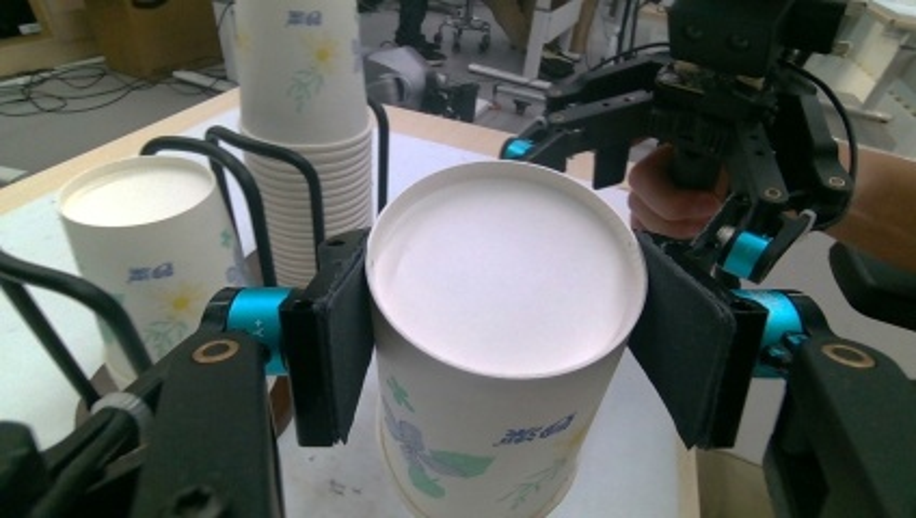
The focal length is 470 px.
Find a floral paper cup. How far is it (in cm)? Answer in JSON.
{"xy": [502, 346], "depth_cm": 8.3}
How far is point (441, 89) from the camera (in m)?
2.052
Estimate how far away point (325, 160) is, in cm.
24.4
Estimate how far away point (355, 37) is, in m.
0.234
